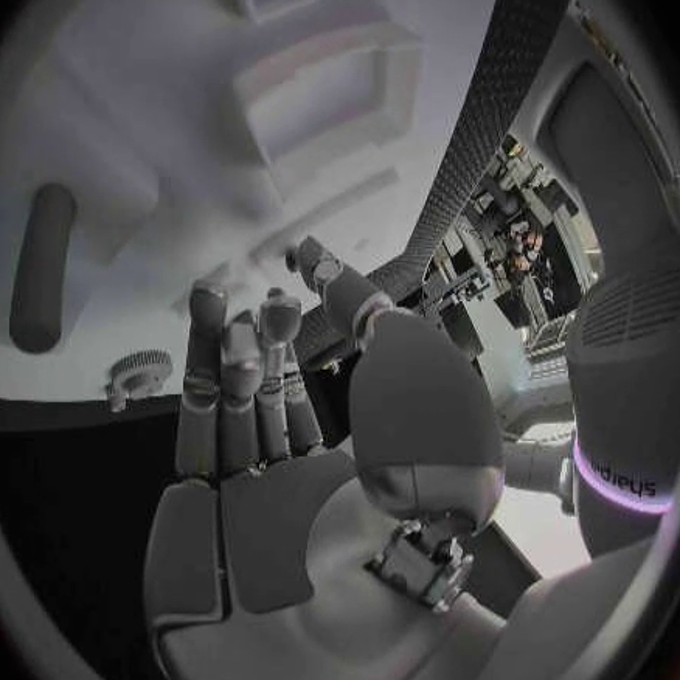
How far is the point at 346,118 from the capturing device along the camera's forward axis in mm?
79

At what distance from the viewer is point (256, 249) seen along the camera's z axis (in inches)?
5.05

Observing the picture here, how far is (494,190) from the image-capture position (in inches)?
68.94

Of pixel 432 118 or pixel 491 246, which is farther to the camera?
pixel 491 246

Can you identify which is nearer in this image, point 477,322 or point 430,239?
point 430,239

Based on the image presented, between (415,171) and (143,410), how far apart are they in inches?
16.94

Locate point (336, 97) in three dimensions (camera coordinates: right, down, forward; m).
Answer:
(0.000, -0.084, 0.066)

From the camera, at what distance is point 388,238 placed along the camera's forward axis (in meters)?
0.218

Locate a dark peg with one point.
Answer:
(41, 264)

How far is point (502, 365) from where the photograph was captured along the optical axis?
10.246 feet

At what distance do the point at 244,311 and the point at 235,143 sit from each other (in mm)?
128

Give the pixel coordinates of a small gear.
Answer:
(138,370)

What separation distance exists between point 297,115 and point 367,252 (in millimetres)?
158

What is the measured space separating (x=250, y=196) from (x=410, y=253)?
289 millimetres

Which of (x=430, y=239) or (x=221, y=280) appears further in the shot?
(x=430, y=239)

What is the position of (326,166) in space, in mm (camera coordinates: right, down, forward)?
(-6, -73, 95)

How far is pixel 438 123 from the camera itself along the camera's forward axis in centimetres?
10.2

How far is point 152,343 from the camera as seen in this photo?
0.432 ft

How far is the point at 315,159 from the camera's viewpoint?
0.288 feet
